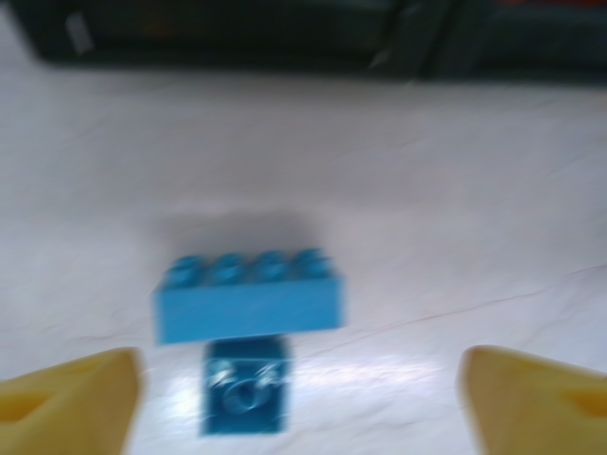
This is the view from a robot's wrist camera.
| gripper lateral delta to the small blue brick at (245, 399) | 0.8 inches to the left |
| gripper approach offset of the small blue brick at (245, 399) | 1.3 inches |
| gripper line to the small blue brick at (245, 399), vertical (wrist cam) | 2.0 inches down |
